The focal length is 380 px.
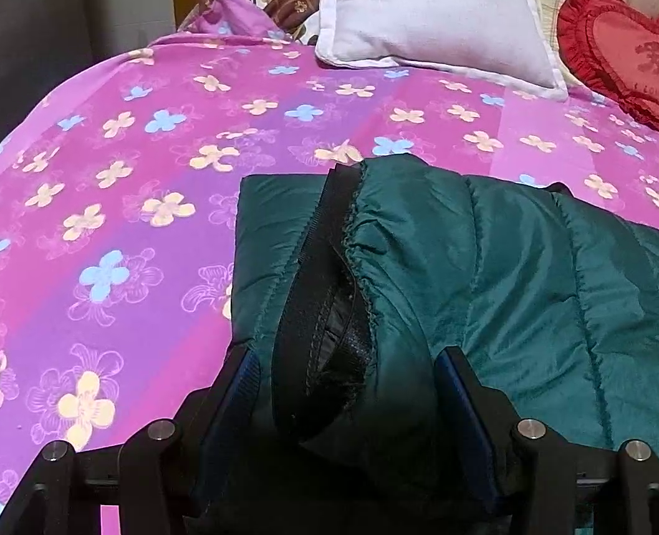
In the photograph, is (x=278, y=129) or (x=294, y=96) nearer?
(x=278, y=129)

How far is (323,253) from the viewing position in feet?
0.378

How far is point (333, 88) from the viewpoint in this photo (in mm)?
412

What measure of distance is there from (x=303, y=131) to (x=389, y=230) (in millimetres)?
246

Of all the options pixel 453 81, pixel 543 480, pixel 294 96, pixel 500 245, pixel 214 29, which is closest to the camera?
pixel 543 480

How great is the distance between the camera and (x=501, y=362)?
113 millimetres

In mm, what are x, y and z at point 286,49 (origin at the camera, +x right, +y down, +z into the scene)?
(-72, -344, 535)

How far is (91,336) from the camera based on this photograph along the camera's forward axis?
18.0 cm

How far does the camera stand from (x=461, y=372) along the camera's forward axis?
9.4 cm

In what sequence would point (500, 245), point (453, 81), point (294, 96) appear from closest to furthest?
point (500, 245) < point (294, 96) < point (453, 81)

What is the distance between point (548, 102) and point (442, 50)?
0.170 meters

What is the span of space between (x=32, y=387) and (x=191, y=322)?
0.103 m

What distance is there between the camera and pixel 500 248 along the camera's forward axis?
127 mm

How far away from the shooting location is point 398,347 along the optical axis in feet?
0.330

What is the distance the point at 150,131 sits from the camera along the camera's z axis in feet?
1.096

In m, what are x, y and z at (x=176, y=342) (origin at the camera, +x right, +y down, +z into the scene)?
(-0.077, 0.038, 0.180)

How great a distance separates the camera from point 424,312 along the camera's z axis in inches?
4.45

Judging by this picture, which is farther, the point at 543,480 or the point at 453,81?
the point at 453,81

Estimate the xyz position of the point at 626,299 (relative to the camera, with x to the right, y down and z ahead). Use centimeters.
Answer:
(11.9, 1.4, 12.0)

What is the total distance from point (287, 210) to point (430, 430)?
10.6cm

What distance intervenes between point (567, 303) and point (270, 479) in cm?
11.9

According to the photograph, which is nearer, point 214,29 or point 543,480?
point 543,480

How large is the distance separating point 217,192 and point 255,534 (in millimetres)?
226
